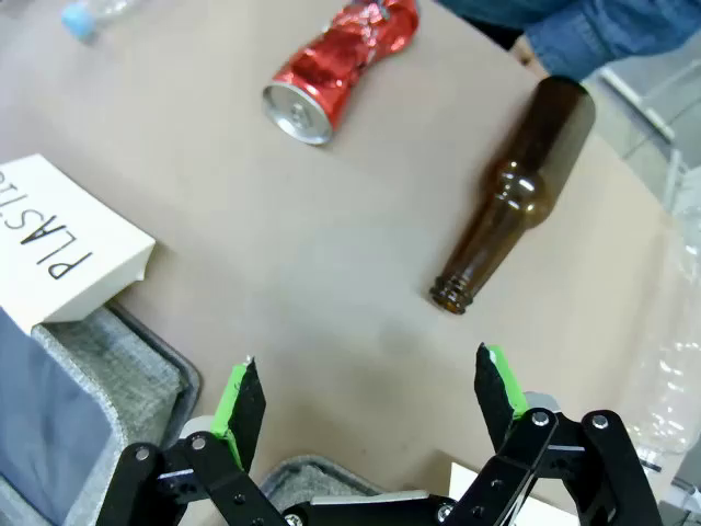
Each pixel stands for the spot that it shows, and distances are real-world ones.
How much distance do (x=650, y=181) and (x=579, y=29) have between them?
1.47 meters

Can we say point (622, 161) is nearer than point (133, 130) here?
No

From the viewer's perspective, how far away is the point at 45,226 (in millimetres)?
171

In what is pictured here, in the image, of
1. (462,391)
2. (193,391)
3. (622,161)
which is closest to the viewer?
(193,391)

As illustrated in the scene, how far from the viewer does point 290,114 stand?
0.24m

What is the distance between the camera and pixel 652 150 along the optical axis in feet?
4.39

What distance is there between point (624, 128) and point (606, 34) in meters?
1.42

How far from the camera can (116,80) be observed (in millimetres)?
248

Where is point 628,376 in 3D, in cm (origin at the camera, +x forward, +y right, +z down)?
(27.3, 23.6, 9.0)

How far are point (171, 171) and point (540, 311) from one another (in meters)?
0.28

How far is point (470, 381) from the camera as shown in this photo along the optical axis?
0.26 m

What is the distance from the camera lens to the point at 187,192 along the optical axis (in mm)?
248

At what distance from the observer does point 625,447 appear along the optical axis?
7.7 cm

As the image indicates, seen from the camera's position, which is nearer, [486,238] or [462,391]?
[486,238]

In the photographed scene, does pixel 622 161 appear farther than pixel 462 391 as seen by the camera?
Yes

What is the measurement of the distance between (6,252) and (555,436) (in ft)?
0.79

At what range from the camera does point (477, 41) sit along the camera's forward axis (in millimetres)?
286

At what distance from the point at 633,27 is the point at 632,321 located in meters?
0.28

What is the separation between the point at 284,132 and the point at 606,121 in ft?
5.25

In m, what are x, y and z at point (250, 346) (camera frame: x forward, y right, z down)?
(0.243, -0.063, 0.048)

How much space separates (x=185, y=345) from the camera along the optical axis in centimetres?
23.8

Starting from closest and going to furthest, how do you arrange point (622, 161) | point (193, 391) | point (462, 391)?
point (193, 391)
point (462, 391)
point (622, 161)

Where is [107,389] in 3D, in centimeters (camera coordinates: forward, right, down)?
(14.4, -10.3, 5.1)
